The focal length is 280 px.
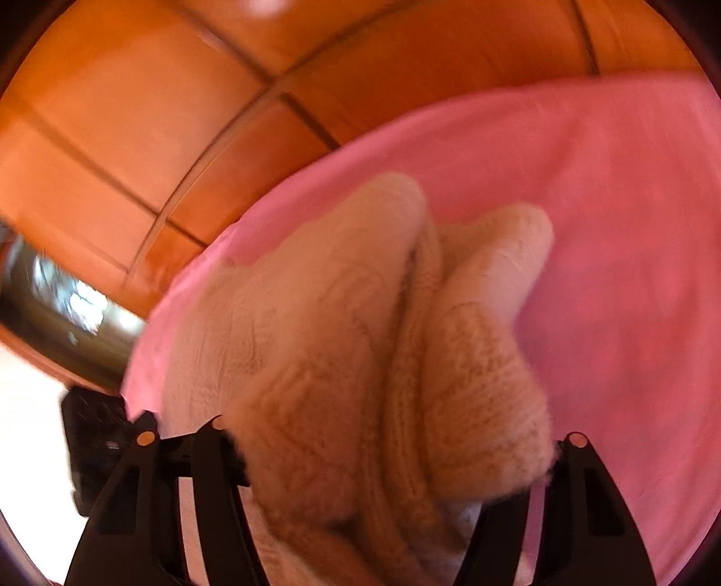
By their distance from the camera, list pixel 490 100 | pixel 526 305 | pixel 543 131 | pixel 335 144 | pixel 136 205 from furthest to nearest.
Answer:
1. pixel 136 205
2. pixel 335 144
3. pixel 490 100
4. pixel 543 131
5. pixel 526 305

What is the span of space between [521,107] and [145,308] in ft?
4.039

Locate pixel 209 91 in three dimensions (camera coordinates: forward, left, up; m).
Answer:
(0.244, 0.197, 0.282)

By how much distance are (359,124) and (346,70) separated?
0.080 meters

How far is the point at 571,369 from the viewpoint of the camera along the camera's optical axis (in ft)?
0.339

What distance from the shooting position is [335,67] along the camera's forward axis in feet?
0.762

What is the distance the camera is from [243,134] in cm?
31.6

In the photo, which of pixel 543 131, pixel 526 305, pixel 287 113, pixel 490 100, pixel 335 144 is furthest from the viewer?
pixel 335 144

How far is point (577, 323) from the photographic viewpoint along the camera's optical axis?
4.34 inches

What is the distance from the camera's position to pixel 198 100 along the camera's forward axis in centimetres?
25.3

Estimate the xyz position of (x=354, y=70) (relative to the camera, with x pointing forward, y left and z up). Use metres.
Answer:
(0.235, 0.003, 0.270)

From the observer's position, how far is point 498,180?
7.09 inches

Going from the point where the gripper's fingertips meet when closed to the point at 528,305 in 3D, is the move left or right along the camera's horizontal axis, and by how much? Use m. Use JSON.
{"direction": "right", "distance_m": 0.094}

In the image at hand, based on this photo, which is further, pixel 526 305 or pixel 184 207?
pixel 184 207

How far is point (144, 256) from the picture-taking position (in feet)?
1.875

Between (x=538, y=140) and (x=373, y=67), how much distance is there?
0.200 meters

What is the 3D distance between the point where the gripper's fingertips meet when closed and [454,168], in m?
0.196

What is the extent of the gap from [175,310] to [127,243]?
0.287 metres

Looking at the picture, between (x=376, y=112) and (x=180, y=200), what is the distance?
39.2 cm

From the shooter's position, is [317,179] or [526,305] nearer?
[526,305]

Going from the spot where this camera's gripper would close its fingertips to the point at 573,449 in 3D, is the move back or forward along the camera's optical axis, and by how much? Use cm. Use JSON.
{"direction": "back", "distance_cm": 7.0}

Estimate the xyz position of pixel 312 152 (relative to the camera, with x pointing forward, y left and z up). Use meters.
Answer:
(0.349, 0.065, 0.216)

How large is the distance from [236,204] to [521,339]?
481 mm

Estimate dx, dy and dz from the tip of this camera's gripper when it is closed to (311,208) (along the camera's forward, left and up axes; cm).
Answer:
(19.0, 5.8, 15.1)

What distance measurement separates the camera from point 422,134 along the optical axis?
0.876 ft

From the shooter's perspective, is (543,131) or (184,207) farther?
(184,207)

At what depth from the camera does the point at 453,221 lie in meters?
0.189
